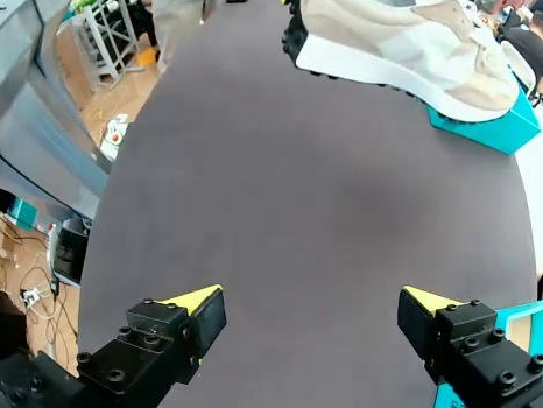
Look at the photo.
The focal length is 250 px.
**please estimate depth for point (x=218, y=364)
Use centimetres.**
29.7 cm from the camera.

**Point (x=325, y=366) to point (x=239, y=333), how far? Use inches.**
It's about 5.2 in.

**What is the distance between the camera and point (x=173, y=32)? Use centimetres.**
73.4 cm from the camera.

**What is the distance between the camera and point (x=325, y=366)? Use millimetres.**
Close to 293 mm.

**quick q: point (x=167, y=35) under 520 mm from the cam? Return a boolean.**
False

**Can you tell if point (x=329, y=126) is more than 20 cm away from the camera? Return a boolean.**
True

